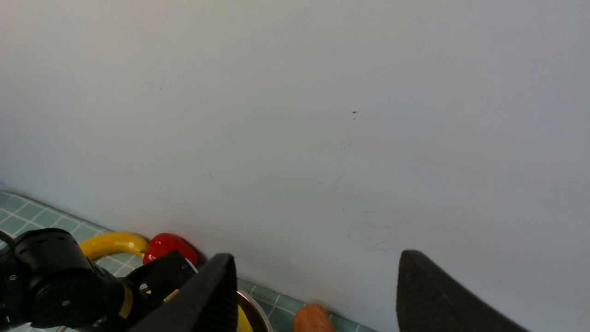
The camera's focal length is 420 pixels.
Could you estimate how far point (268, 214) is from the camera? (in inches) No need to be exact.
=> approximately 25 inches
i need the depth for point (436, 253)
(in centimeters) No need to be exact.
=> approximately 54 centimeters
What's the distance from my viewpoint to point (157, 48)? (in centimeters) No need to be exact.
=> approximately 52 centimeters
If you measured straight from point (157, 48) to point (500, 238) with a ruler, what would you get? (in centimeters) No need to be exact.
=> approximately 47 centimeters
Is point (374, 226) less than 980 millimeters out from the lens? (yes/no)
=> yes
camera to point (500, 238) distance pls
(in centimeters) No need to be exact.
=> approximately 49 centimeters
